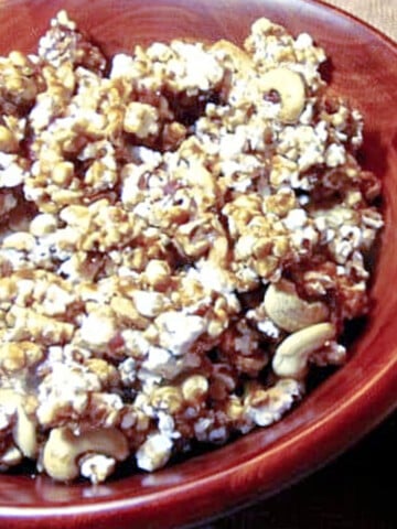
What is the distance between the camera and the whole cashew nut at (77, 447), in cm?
Approx. 53.1 cm.
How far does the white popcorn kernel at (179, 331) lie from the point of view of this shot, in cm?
Approx. 52.8 cm.
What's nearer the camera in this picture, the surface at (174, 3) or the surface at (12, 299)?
The surface at (12, 299).
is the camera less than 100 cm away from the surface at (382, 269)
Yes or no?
Yes.
